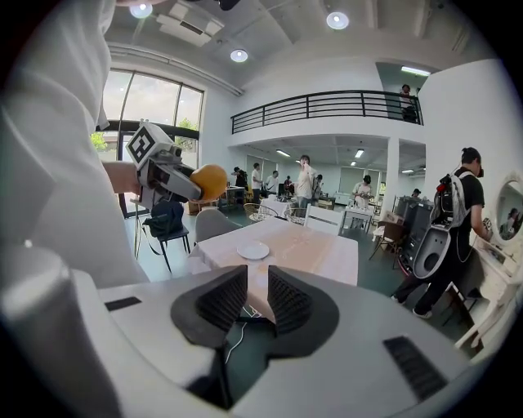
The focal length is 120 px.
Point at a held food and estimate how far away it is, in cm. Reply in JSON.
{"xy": [210, 181], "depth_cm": 20.7}
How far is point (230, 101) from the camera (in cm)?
433.7
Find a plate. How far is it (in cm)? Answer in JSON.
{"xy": [253, 250], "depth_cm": 58.5}
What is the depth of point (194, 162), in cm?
416.5
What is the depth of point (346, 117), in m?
2.354
